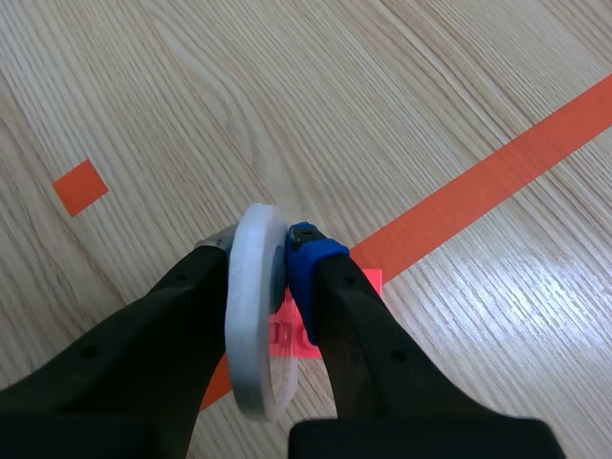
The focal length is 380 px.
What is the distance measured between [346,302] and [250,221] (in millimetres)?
34

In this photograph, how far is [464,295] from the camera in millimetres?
156

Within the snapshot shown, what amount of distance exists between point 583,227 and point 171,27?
0.723 feet

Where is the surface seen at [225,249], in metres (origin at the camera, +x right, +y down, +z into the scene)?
(-0.025, 0.006, 0.107)

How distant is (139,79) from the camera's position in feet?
0.604

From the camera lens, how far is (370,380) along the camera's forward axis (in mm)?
62

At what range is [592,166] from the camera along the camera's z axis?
169 millimetres

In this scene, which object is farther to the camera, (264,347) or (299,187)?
(299,187)

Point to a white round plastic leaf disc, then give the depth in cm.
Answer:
[250, 360], 8.1 cm

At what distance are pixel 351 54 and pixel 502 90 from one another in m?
0.076

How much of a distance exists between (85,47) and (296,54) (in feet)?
0.357

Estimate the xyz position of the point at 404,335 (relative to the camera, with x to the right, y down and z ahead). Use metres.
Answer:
(0.018, 0.021, 0.072)

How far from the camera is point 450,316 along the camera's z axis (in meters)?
0.154

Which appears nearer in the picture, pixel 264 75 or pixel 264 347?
pixel 264 347

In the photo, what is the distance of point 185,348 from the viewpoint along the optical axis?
0.277ft

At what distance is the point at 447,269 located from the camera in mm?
159

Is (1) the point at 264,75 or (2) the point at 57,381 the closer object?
(2) the point at 57,381

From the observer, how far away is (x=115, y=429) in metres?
0.043
